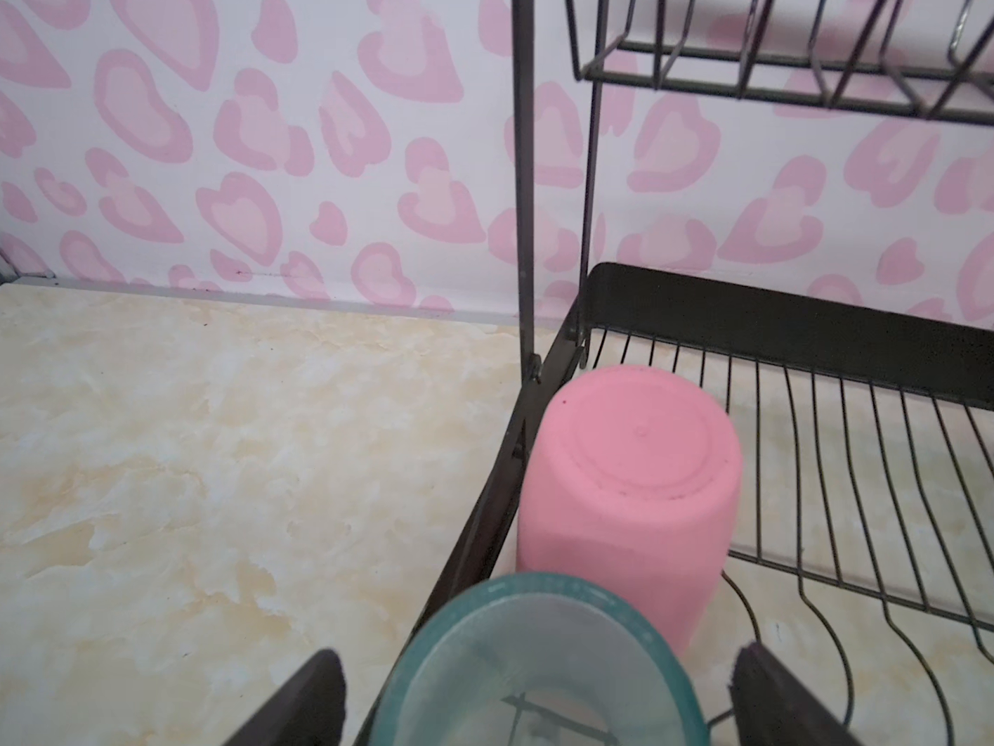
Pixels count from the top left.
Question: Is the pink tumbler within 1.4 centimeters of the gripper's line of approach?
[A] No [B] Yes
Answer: A

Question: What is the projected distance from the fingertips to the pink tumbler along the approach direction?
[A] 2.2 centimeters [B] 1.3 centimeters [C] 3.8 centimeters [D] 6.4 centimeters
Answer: C

